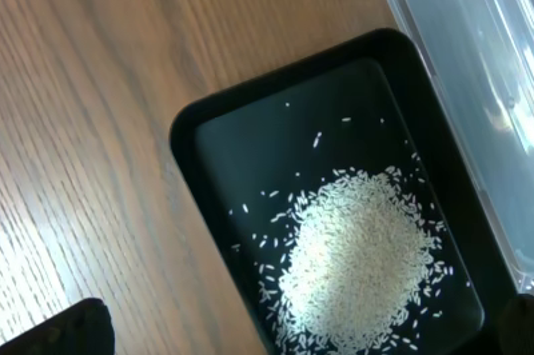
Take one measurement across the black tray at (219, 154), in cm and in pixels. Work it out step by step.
Physical span ≈ 18.9 cm
Edge pixels: (239, 289), (473, 191)
Apparent span = √((473 − 239)² + (289 − 191)²) = 254 px
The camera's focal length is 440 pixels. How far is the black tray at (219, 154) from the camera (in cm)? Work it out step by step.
Depth = focal length × physical span / apparent span = 440 × 18.9 / 254 = 32.7 cm
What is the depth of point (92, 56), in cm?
28.6
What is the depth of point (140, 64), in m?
0.294
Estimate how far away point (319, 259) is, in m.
0.324
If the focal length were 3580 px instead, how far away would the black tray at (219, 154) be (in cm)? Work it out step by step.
Depth = focal length × physical span / apparent span = 3580 × 18.9 / 254 = 266.4 cm
